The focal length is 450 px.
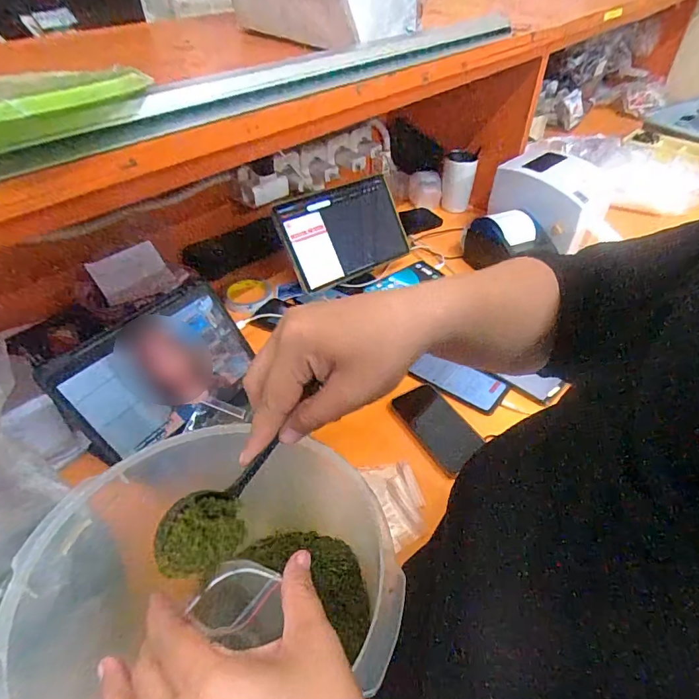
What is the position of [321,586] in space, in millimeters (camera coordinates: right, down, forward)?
(-25, 220, 399)

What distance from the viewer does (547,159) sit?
3.203 feet

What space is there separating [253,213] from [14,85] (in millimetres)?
560

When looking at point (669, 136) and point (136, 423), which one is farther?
point (669, 136)

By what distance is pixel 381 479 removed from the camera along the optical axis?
1.945 feet

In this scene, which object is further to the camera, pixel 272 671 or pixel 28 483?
pixel 28 483

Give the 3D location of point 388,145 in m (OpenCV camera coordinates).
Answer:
(0.103, -0.497, 1.146)

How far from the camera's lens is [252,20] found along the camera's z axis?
0.66 meters

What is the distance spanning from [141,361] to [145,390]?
4.1cm

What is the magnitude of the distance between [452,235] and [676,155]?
76.2 centimetres

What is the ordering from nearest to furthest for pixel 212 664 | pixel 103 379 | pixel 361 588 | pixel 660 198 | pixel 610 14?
pixel 212 664
pixel 361 588
pixel 103 379
pixel 610 14
pixel 660 198

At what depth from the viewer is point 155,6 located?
0.88 meters

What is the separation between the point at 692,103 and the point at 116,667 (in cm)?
210.4

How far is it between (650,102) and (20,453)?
7.271 feet

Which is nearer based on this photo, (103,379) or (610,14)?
(103,379)

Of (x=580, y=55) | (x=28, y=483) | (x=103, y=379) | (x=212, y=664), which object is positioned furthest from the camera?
(x=580, y=55)

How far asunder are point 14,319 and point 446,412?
722 mm

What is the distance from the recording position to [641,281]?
13.07 inches

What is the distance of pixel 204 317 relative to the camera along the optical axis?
695mm

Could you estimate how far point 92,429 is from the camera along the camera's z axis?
0.60m

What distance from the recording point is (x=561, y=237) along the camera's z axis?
944 mm

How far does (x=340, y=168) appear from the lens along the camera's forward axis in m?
1.09

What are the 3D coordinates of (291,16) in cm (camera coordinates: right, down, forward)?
(-7.1, -43.1, 63.6)
